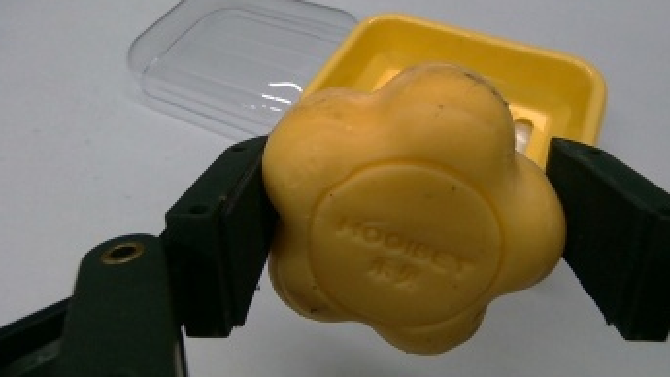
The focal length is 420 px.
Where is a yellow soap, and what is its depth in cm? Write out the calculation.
Location: (422, 230)
Edges: (378, 90), (443, 350)
Size in pixels = √((443 - 378)² + (350 - 90)²) = 268 px
Physical size ≈ 5.1 cm
Depth = focal length · physical size / size in pixels = 420 · 5.1 / 268 = 8.0 cm
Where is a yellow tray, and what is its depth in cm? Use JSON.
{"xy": [550, 86], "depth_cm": 21.3}
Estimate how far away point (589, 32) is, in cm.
27.0
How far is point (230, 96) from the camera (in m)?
0.253
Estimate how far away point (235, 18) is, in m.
0.300
